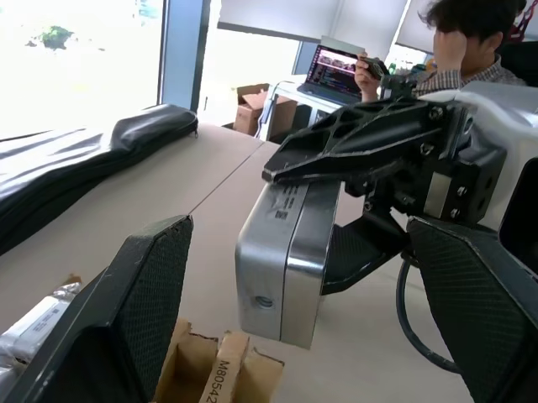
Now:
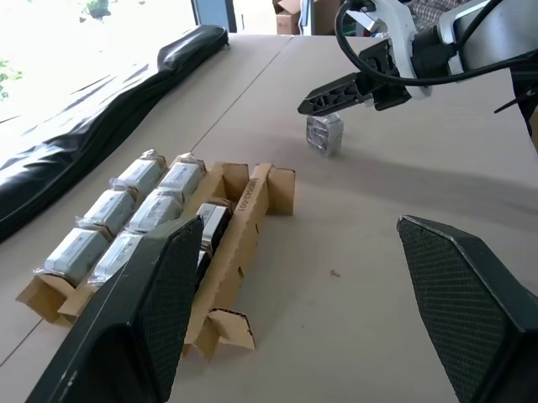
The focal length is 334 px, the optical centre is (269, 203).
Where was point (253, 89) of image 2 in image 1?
[219, 195]
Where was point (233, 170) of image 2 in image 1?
[195, 344]
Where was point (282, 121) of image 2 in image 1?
hidden
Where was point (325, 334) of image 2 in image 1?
out of view
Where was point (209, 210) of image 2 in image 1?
out of view
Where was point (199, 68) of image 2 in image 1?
[159, 151]
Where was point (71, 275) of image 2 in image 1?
out of view
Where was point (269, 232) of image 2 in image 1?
out of view
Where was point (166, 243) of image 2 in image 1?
on the gripper
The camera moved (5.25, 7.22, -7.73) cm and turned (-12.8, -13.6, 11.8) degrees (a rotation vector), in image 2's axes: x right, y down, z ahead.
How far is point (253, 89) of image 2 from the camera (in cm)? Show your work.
In image 1: (219, 195)
Lens distortion: small
Corrected for the turn = (219, 195) rotated by (12.8, 13.6, -11.8) degrees = (290, 122)
Parallax in x = 290 - 253 = 37 px
Pixels from centre = 290 - 269 = 21 px
Depth = (focal length × move right - pixels from centre × move ahead) / parallax = (334 × 5.25 - 21 × (-7.73)) / 37 = (1753.5 - (-162.33)) / 37 = 1915.83 / 37 = 51.8 cm
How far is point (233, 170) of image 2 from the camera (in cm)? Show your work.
In image 1: (195, 344)
Lens distortion: small
Corrected for the turn = (195, 344) rotated by (12.8, 13.6, -11.8) degrees = (298, 264)
Parallax in y = 264 - 170 = 94 px
Pixels from centre = 264 - 203 = 61 px
Depth = (focal length × move down - pixels from centre × move ahead) / parallax = (334 × 7.22 - 61 × (-7.73)) / 94 = (2411.48 - (-471.53)) / 94 = 2883.01 / 94 = 30.7 cm
